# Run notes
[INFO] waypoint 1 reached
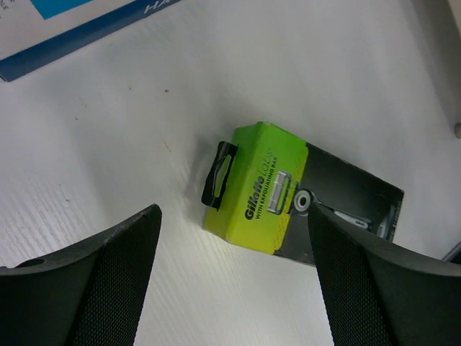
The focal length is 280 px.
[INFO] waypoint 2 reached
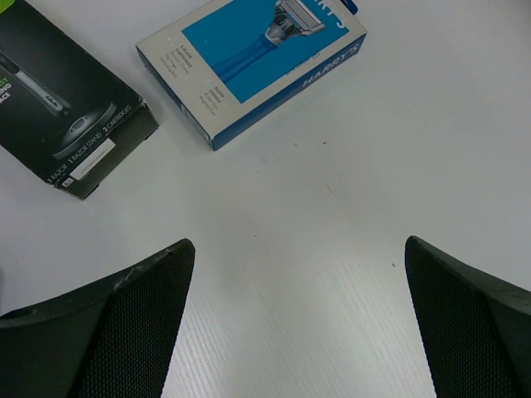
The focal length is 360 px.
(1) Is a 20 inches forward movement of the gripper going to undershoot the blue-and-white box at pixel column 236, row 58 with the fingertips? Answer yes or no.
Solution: No
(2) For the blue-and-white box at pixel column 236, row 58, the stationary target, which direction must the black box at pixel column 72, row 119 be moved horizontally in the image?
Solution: Right
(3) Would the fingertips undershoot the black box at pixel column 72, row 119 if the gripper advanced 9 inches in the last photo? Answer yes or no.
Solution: No
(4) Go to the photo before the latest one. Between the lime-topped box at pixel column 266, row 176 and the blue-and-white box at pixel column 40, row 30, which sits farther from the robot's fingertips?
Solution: The blue-and-white box
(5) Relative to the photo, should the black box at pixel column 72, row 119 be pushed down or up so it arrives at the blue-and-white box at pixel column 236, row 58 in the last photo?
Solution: Up
